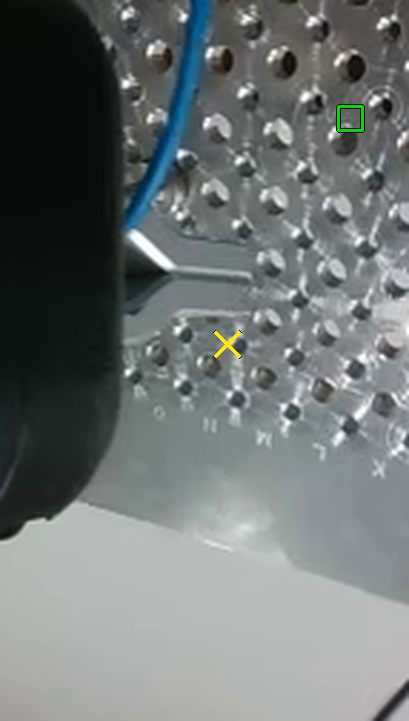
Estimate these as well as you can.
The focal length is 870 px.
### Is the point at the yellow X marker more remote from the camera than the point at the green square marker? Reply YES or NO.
YES

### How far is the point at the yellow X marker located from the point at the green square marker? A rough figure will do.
around 8 centimetres

